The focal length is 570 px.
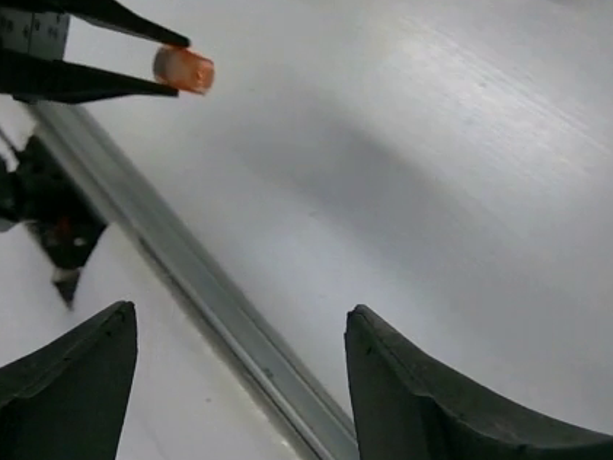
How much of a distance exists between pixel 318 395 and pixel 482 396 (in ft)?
1.444

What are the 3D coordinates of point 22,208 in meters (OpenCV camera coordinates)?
(-0.334, -0.025, 0.647)

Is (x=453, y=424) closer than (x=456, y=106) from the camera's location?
Yes

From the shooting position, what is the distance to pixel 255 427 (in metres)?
0.541

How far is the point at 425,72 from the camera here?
0.457 meters

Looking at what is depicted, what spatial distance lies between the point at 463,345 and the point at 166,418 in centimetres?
34.2

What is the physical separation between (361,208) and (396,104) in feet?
0.294

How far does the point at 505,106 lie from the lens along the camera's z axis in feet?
1.394

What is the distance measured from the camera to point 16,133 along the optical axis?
2.527 ft

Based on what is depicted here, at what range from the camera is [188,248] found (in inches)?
23.53

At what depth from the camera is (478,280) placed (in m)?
0.434

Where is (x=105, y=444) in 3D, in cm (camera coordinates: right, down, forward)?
(-4.3, 4.6, 11.8)

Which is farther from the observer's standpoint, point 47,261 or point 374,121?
point 47,261

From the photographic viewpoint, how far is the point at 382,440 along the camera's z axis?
104 millimetres

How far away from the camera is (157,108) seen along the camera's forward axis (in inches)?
24.51

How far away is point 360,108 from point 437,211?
0.362 feet

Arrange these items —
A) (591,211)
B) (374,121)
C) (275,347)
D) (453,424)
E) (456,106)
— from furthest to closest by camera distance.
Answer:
(275,347), (374,121), (456,106), (591,211), (453,424)

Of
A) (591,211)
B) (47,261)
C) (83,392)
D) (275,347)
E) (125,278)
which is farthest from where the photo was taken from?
(47,261)

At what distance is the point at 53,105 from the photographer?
732 mm

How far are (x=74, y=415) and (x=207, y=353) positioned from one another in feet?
1.603

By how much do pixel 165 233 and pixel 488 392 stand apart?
558 millimetres

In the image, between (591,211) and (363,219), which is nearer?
(591,211)

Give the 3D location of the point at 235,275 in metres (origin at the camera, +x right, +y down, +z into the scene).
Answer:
(-0.071, 0.045, 0.562)
